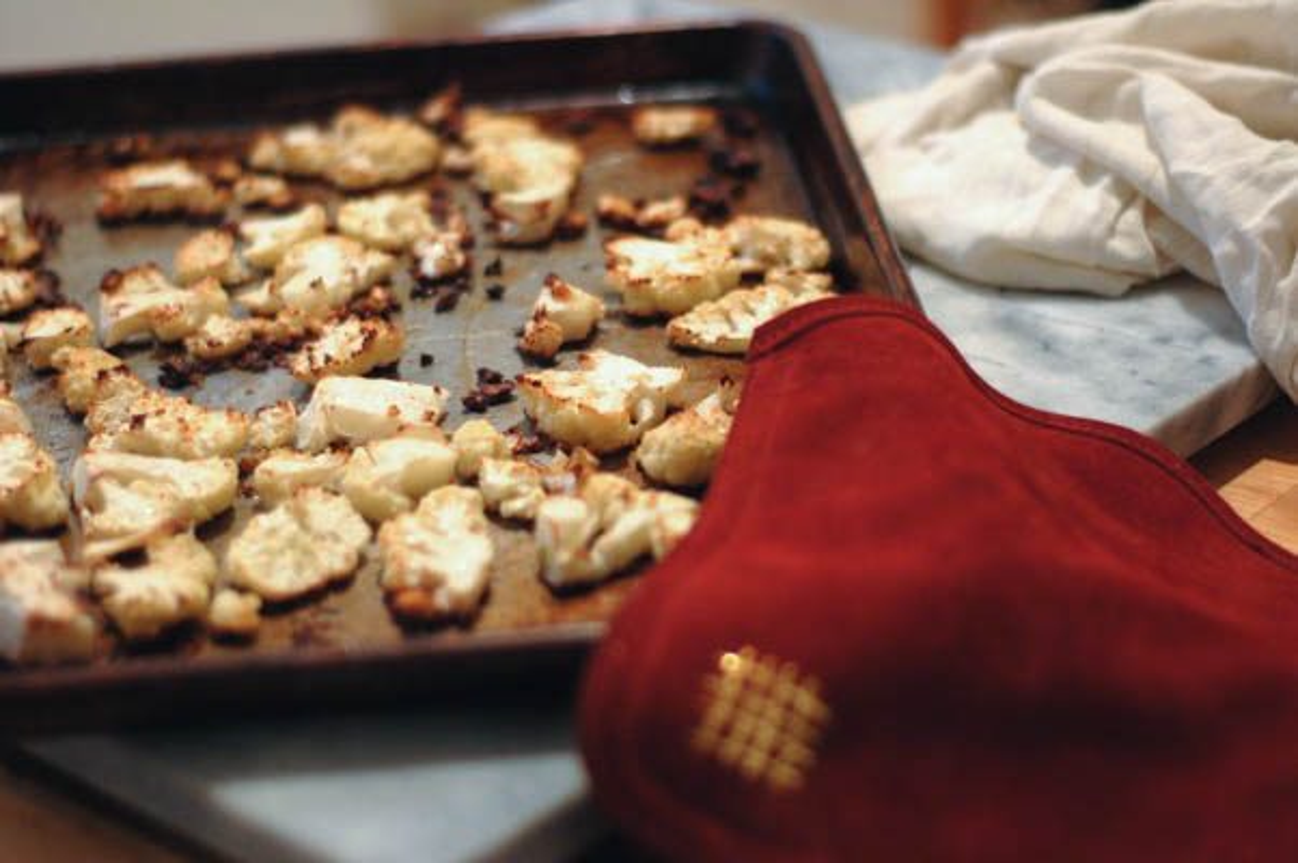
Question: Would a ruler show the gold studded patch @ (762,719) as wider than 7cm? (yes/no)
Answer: no

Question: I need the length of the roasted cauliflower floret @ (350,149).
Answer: 6.7cm

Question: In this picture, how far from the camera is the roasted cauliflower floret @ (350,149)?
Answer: 75.8cm

